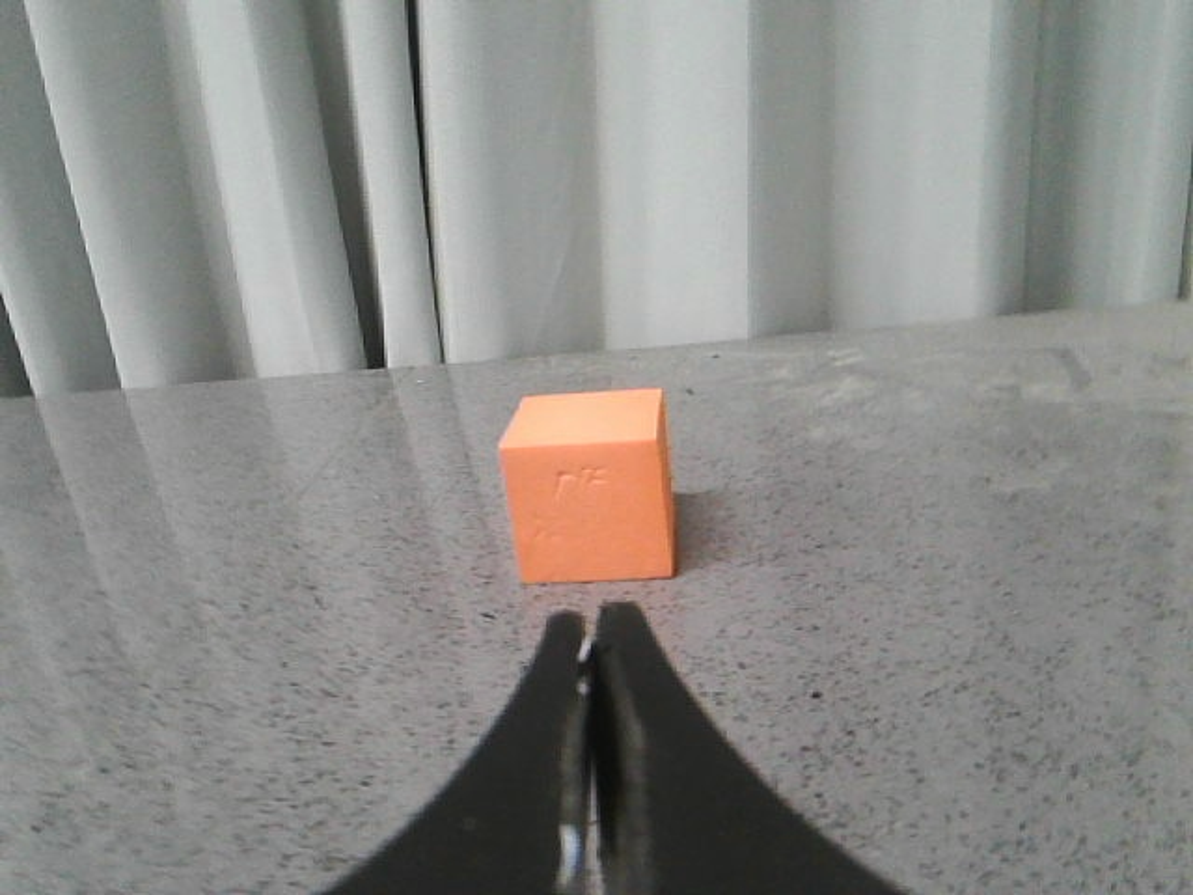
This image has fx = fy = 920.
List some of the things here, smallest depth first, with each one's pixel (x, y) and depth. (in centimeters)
1. orange cube: [588, 476], 34.5 cm
2. white curtain: [191, 189], 69.0 cm

